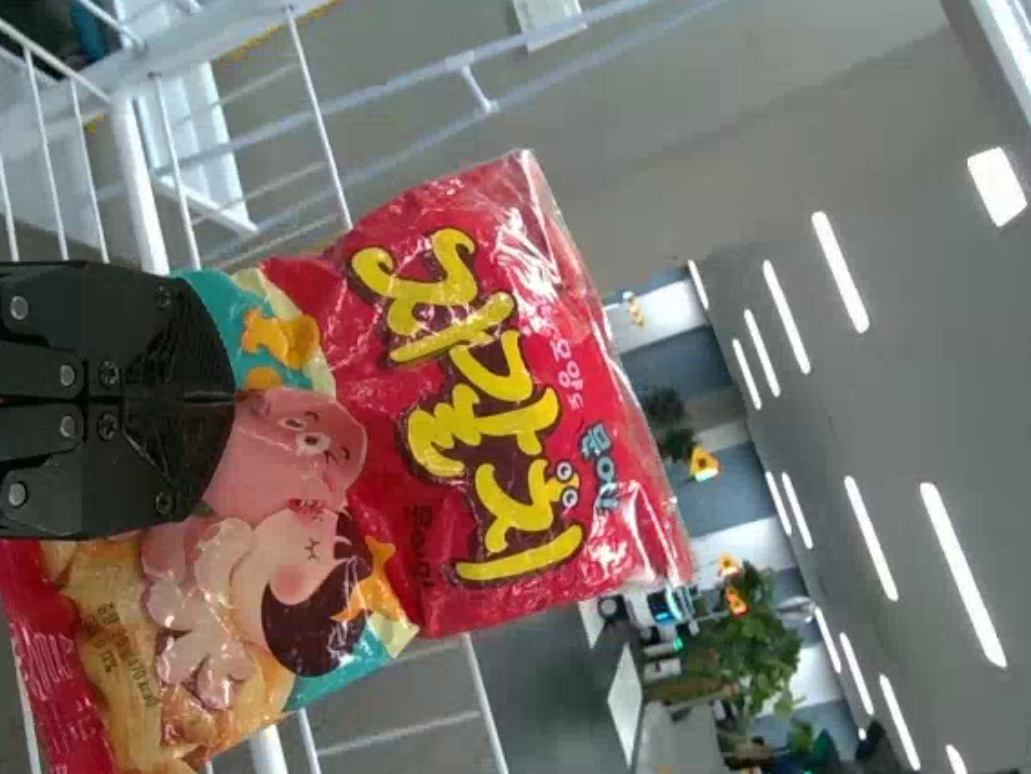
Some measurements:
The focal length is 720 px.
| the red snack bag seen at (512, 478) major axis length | 144 millimeters |
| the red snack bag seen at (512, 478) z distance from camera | 222 millimeters |
